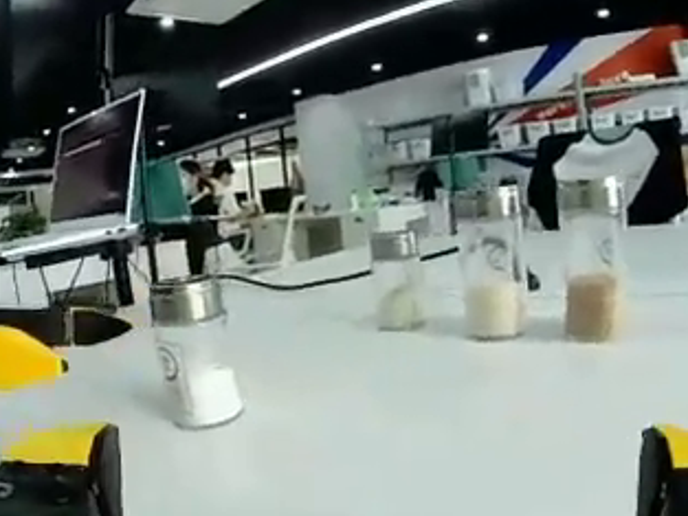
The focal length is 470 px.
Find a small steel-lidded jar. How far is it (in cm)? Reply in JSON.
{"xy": [187, 308], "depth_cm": 23.8}
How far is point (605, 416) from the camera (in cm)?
20.7
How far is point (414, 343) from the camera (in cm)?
37.5
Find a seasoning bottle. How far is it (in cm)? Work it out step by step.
Pixel: (489, 214)
Opposite edges: (462, 265), (521, 260)
Span in pixels = √((521 − 462)² + (265 − 260)²) = 59 px
Real span ≈ 4.7 cm
Distance = focal length × real span / span in pixels = 470 × 4.7 / 59 = 37.4 cm
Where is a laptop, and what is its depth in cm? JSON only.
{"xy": [100, 148], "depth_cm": 75.9}
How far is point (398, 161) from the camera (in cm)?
585.9
